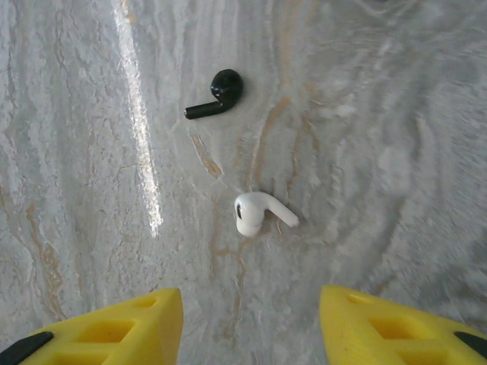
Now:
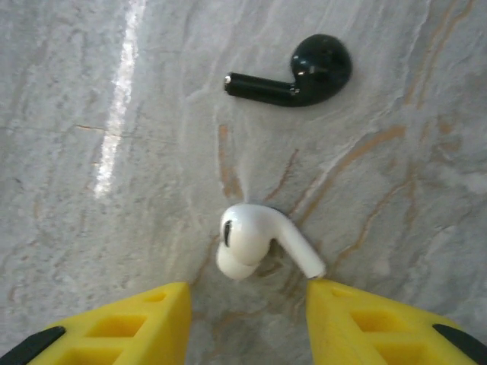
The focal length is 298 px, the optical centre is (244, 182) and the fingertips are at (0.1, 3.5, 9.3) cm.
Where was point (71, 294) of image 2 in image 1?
[151, 266]
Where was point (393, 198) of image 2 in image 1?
[301, 138]
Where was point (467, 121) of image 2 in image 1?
[320, 79]
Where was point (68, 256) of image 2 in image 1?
[142, 243]
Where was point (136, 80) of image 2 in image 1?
[142, 131]
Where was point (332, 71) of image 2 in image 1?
[231, 87]
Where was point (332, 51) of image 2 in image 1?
[226, 77]
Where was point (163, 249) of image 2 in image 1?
[190, 219]
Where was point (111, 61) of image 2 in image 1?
[127, 127]
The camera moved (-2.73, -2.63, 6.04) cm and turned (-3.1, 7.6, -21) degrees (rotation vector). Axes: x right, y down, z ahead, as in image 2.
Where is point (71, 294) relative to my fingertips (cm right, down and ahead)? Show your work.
Same point in image 1: (151, 266)
Lens distortion: small
Without the rotation = (151, 266) rotated by (3.1, -7.6, 21) degrees = (85, 206)
Shift in y = 206 - 294 = -88 px
Pixels from centre = 206 - 182 = 24 px
Depth = (focal length · move down - pixels from centre · move ahead) / shift = (298 · (-2.63) - 24 · 6.04) / (-88) = (-783.74 - 144.96) / (-88) = -928.7 / (-88) = 10.6 cm
Right of the camera = (x - centre x) · depth / focal length = (71 - 244) · 10.6 / 298 = -6.2 cm
Down from the camera = (y - centre y) · depth / focal length = (294 - 182) · 10.6 / 298 = 4.0 cm
Offset = (right, down, depth) - fingertips = (-6.2, 4.0, 10.6) - (0.1, 3.5, 9.3) = (-6.3, 0.5, 1.3) cm
Between the fingers? no
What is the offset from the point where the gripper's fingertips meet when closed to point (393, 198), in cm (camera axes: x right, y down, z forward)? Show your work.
Same point in image 1: (301, 138)
Lens distortion: small
Without the rotation = (301, 138) rotated by (3.1, -7.6, 21) degrees = (277, 139)
Shift in x = 277 - 393 = -116 px
Pixels from centre = 277 - 244 = 33 px
Depth = (focal length · move right - pixels from centre · move ahead) / shift = (298 · (-2.73) - 33 · 6.04) / (-116) = (-813.54 - 199.32) / (-116) = -1012.86 / (-116) = 8.7 cm
Right of the camera = (x - centre x) · depth / focal length = (393 - 244) · 8.7 / 298 = 4.3 cm
Down from the camera = (y - centre y) · depth / focal length = (198 - 182) · 8.7 / 298 = 0.5 cm
Offset = (right, down, depth) - fingertips = (4.3, 0.5, 8.7) - (0.1, 3.5, 9.3) = (4.2, -3.0, -0.6) cm
Between the fingers? no
